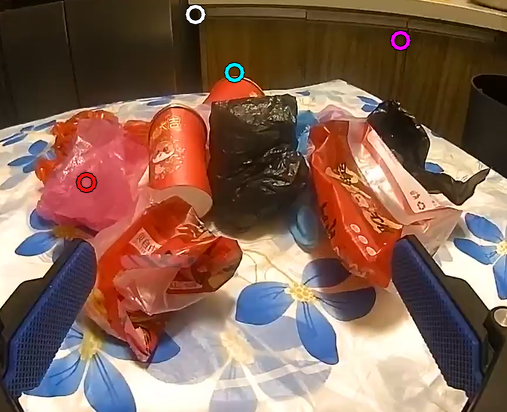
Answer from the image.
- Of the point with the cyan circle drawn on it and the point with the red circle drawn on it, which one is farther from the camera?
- The point with the cyan circle drawn on it.
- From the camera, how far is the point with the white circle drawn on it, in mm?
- Approximately 966 mm.
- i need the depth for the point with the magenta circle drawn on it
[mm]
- Approximately 883 mm.
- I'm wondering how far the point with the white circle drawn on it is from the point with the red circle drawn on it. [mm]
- Approximately 941 mm.
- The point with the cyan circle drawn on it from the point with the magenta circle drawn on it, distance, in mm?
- Approximately 506 mm.
